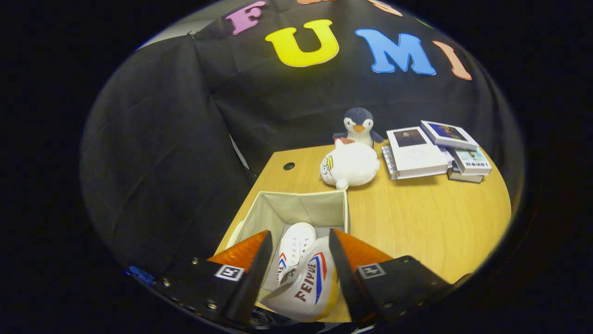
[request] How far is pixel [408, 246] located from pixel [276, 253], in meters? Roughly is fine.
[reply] 0.34
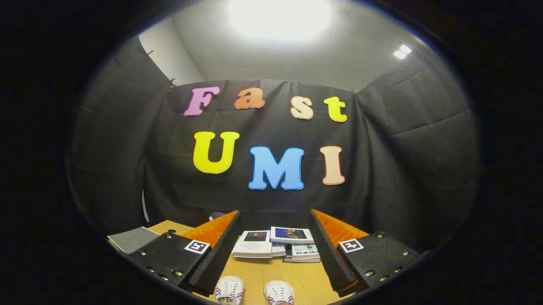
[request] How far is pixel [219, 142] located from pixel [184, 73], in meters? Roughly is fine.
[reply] 1.87
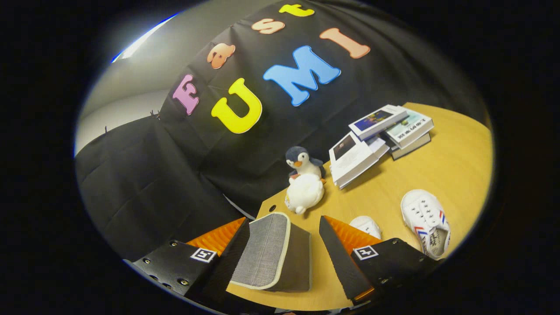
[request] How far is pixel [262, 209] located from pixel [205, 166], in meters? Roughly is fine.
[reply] 0.62
